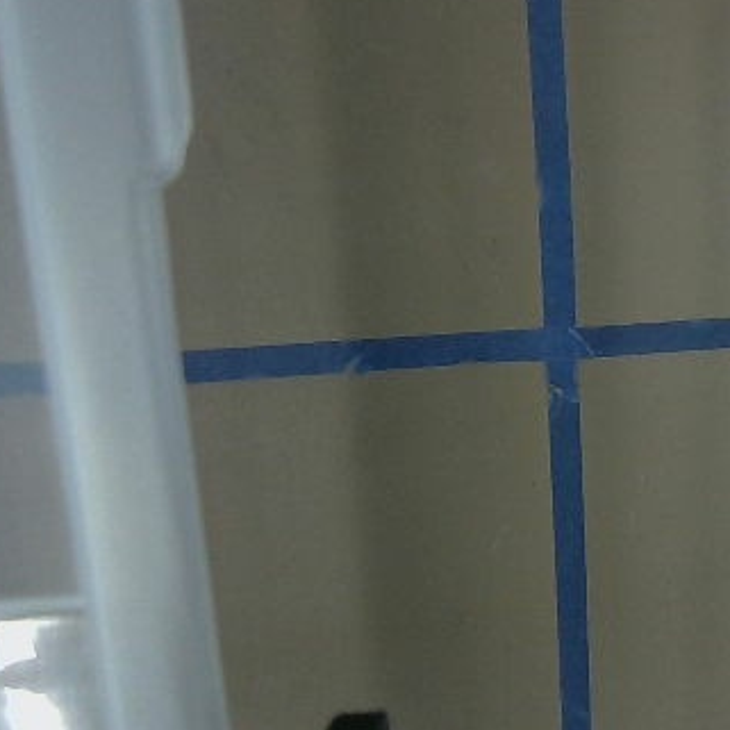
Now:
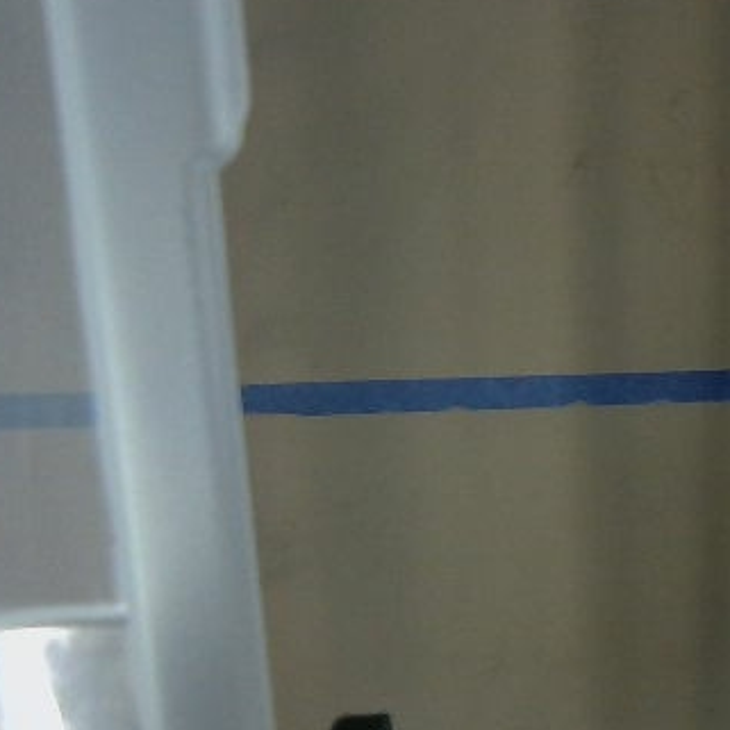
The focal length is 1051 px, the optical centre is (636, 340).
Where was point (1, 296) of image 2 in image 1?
out of view
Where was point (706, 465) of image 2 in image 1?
[314, 438]
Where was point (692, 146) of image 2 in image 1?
[257, 115]
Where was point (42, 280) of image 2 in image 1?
out of view
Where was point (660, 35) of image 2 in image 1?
[208, 2]
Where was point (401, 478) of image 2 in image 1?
out of view
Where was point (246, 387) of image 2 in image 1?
out of view
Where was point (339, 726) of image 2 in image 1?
on the gripper
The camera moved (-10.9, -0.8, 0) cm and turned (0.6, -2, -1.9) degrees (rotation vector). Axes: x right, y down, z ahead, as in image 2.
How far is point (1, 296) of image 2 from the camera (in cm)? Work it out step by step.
Same point in image 1: out of view, so can't triangulate
Depth ≈ 28.4 cm
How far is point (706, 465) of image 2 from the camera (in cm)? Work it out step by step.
Same point in image 1: (314, 438)
Lens distortion: small
With the camera's turn undone = (314, 438) rotated by (-0.6, 2, 1.9) degrees = (350, 438)
Disparity in x = 350 - 706 = -356 px
Pixels from centre = 350 - 636 = -286 px
Depth = (focal length × move right - pixels from centre × move ahead) / disparity = (1051 × (-10.9) - (-286) × 0) / (-356) = (-11455.9 - 0) / (-356) = -11455.9 / (-356) = 32.2 cm
